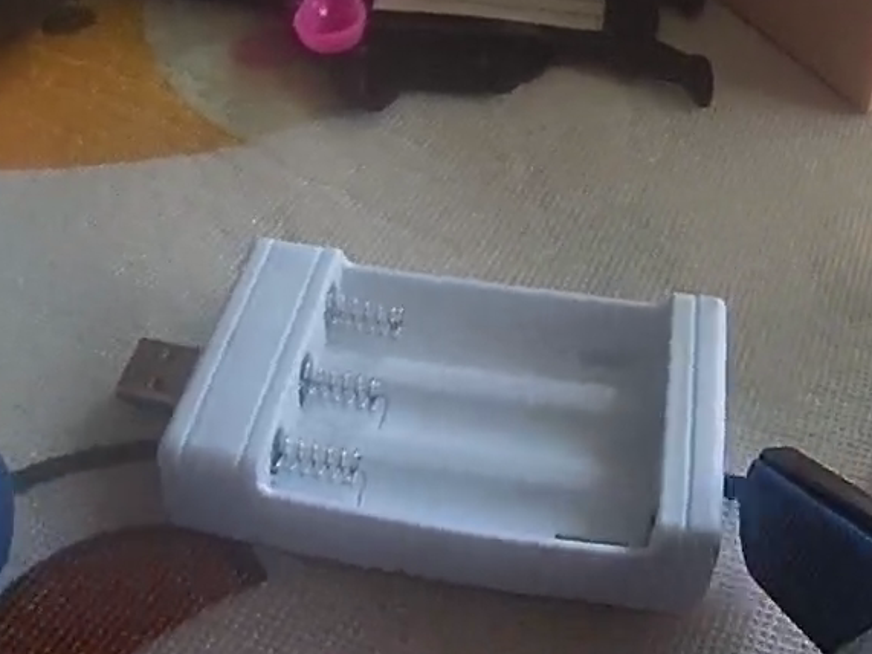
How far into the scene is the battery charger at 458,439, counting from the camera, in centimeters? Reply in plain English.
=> The battery charger at 458,439 sits 14.4 cm from the camera.
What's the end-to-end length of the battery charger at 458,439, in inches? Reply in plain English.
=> The span of the battery charger at 458,439 along its longest direction is 2.8 in.
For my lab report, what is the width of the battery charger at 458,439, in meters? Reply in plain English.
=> To grasp the battery charger at 458,439, the gripper must open about 0.041 m.
